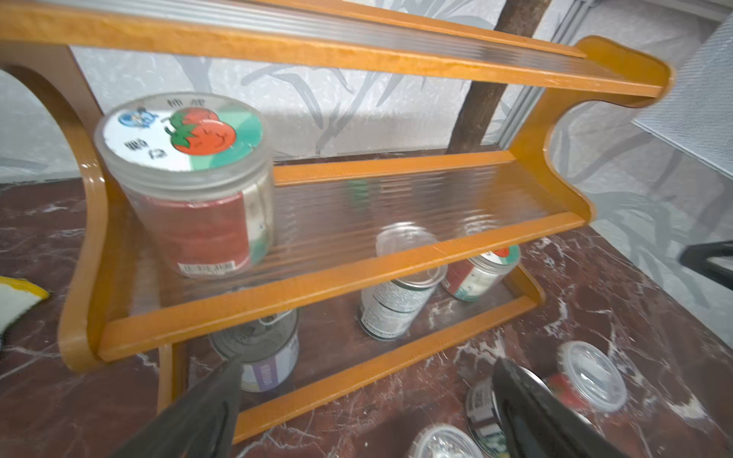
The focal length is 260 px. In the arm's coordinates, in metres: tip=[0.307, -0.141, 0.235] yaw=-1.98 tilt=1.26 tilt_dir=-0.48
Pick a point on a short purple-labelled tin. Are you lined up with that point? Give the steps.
Short purple-labelled tin: at (263, 357)
Where the gripper would land if it went straight down: (318, 451)
Gap right in the image: about -0.058 m
Gap up in the image: about 0.046 m
Image right, in the arm's axes = (cos(yaw), sin(yaw)) = (cos(-1.98), sin(-1.98)) = (-0.398, -0.917)
Image up, in the arm's axes = (-sin(yaw), cos(yaw)) = (0.917, -0.398)
Move = gap right * image right + gap up * image up = -0.058 * (-0.398, -0.917) + 0.046 * (0.917, -0.398) = (0.065, 0.035) m
Goal = tip + move = (0.307, -0.141) + (0.065, 0.035) = (0.372, -0.106) m
Distance to move = sqrt(0.065^2 + 0.035^2) = 0.074 m
Lined up (within 0.02 m)? 0.074 >= 0.02, so no
